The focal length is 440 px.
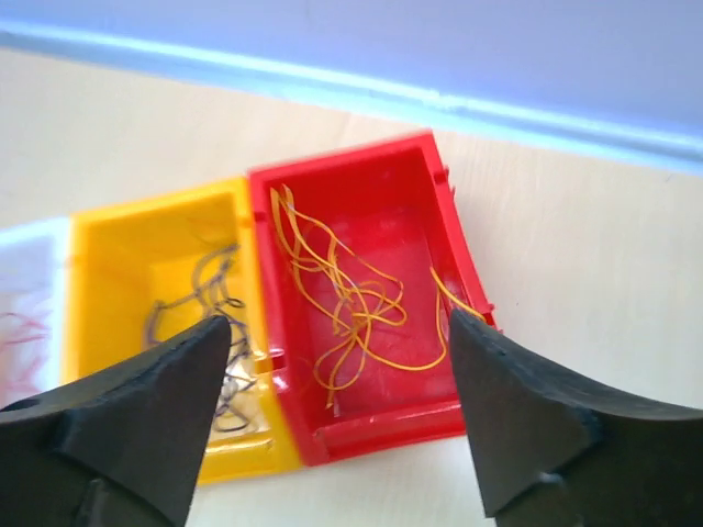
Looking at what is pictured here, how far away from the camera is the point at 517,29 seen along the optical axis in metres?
0.300

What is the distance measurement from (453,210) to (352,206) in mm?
90

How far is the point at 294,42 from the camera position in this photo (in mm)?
374

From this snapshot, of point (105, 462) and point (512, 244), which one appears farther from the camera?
point (512, 244)

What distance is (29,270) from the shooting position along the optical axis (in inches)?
12.17

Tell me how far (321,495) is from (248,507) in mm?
48

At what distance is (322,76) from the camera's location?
0.391 m

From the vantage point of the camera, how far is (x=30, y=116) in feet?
1.351

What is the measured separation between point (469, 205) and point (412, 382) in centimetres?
13.9

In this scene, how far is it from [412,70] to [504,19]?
0.088 metres

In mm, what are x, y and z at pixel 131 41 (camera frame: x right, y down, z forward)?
(-225, -228, 433)

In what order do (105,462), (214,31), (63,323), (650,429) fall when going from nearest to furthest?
(650,429) < (105,462) < (63,323) < (214,31)

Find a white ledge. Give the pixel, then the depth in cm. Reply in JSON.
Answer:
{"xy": [364, 93], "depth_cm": 38.2}

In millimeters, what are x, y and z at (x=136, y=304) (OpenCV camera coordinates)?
(-162, 28, 322)

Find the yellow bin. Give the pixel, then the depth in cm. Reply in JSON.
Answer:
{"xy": [111, 258], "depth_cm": 29.6}

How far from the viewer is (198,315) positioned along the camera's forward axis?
0.320 m

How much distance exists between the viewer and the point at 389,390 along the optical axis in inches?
11.37

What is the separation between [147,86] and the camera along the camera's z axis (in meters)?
0.407

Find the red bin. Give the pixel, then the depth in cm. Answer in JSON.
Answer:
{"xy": [369, 426], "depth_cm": 24.4}

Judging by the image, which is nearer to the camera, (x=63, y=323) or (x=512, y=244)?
(x=63, y=323)
